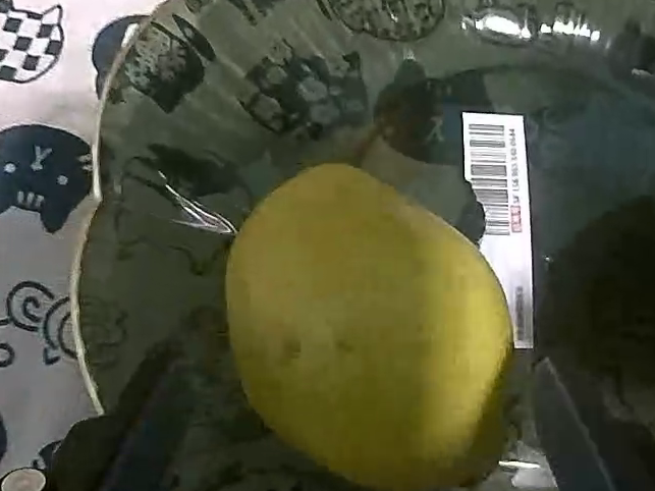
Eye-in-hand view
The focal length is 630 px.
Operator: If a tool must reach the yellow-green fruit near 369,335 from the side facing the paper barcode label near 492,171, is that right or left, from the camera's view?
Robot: right
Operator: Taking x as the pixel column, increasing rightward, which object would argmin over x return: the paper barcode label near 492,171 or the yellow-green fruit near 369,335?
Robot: the yellow-green fruit
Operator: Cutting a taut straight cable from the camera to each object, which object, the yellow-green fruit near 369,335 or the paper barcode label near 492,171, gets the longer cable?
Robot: the paper barcode label
